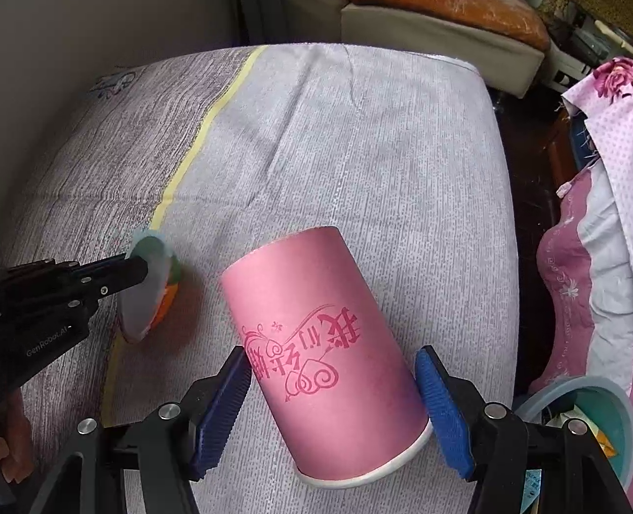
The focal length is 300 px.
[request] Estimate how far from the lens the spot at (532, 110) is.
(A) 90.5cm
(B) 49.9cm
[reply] A
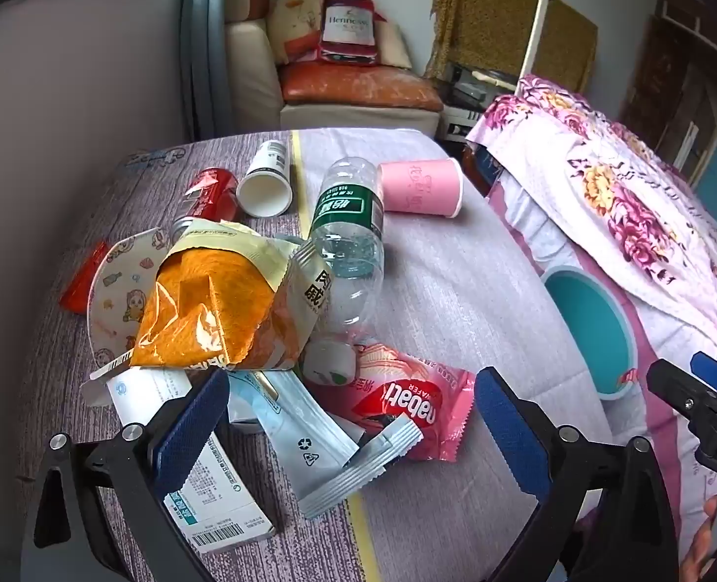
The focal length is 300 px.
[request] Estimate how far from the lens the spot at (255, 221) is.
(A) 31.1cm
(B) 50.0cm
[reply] A
